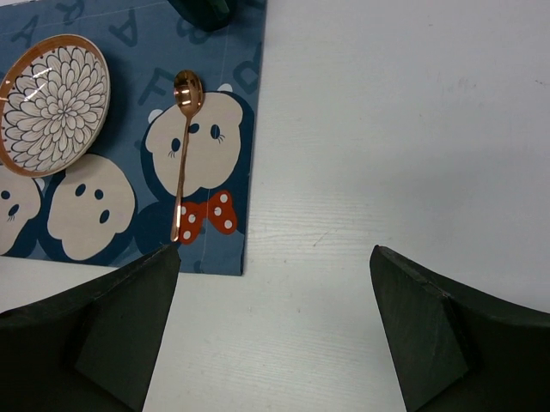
Input: Now determine: pixel column 117, row 152 or pixel column 78, row 353, which is farther from the camera?
Output: Pixel column 117, row 152 is the farther one.
Input: Compute the depth of pixel column 394, row 373 in camera coordinates.
Output: The depth is 12 inches.
Input: Compared with pixel column 408, row 150, is the spoon near column 182, row 154 closer to the camera? Write 1 for yes and 0 for no.
Output: 0
